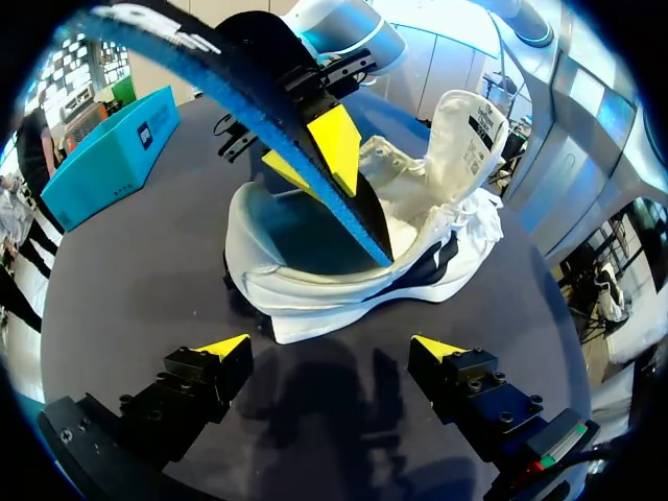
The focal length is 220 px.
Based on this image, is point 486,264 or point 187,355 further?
point 486,264

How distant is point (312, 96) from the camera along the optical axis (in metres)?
0.10

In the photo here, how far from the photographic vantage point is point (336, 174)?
8.2cm

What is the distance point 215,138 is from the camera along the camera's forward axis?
374 millimetres

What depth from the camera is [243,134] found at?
0.464ft

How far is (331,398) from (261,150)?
0.37 metres

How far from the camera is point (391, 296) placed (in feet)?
0.59

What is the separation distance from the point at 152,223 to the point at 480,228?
40.5 cm

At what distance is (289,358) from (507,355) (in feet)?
0.76

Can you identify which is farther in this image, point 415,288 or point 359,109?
point 359,109

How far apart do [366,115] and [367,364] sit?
51.9 cm

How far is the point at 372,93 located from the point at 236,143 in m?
0.68

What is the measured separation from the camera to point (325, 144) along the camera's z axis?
0.280 feet

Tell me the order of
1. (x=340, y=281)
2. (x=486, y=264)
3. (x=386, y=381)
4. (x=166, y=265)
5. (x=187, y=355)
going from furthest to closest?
(x=486, y=264)
(x=166, y=265)
(x=386, y=381)
(x=340, y=281)
(x=187, y=355)

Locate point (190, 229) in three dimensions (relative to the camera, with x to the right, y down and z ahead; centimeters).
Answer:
(-18.0, -3.4, 23.7)

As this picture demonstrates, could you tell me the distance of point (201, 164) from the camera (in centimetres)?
31.7

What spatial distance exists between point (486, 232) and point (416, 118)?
2664 millimetres

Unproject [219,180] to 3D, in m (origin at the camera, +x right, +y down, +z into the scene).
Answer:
(-0.171, -0.115, 0.291)

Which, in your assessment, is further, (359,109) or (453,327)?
(359,109)

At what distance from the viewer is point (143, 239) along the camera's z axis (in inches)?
8.84

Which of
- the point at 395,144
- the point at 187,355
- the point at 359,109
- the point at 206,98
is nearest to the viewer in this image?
the point at 187,355

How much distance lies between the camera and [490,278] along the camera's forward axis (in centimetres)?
22.0

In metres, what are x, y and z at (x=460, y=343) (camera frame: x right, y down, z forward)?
(0.126, 0.086, 0.178)
